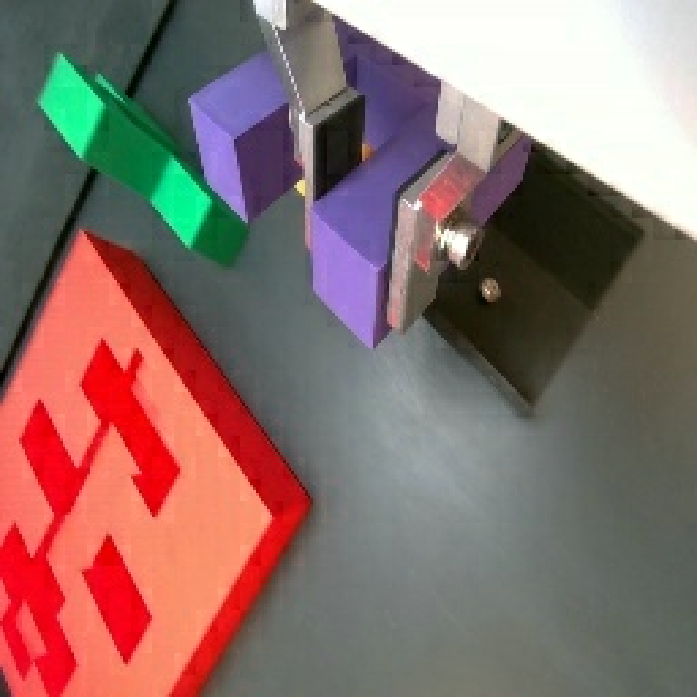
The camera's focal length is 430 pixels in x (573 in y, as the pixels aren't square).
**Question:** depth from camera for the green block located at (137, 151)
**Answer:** 29 cm

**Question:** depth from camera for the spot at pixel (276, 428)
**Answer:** 31 cm

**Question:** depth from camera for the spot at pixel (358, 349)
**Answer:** 29 cm

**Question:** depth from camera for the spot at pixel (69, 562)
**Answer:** 32 cm

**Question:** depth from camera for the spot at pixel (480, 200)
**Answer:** 17 cm

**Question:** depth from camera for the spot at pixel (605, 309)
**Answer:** 23 cm

